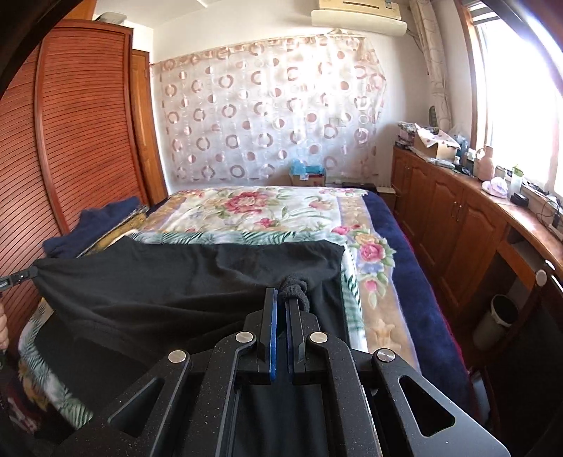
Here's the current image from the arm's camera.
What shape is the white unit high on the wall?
It is a long rectangular box.
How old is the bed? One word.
Unknown
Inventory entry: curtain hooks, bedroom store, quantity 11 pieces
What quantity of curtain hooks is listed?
The listed quantity is 11 pieces.
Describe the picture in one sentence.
A gripper reaches over a bed with dark cloth lying on a floral cover, in a bright room with wooden cabinets on the right and a patterned curtain on the far wall.
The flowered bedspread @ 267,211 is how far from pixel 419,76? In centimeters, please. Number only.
195.8
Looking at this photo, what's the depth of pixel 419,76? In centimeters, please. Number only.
131.9
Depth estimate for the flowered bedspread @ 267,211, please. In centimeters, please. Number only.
117.0
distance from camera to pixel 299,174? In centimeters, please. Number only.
186.4
